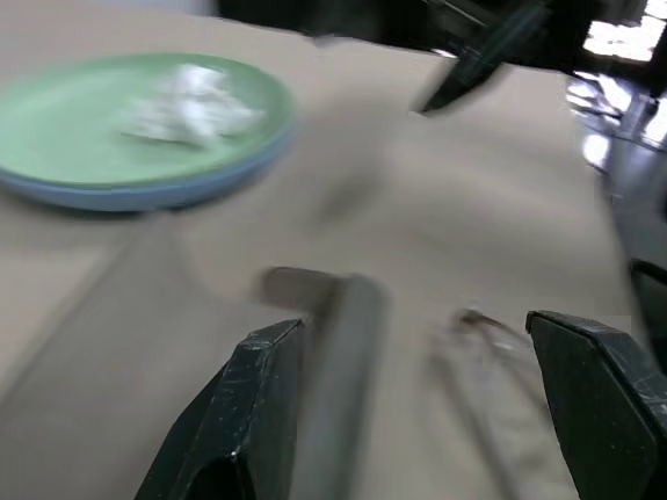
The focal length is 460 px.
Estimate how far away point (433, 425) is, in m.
0.17
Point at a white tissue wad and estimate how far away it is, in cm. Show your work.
Pixel: (191, 107)
Edges: (145, 98), (262, 113)
Span in the image = sqrt((262 - 145)**2 + (113 - 98)**2) = 118 px
Physical span ~ 8.5 cm
Distance from the camera = focal length * physical span / span in the image = 460 * 8.5 / 118 = 33.1 cm
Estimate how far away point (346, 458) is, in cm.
13.3
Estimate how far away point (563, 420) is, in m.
0.09
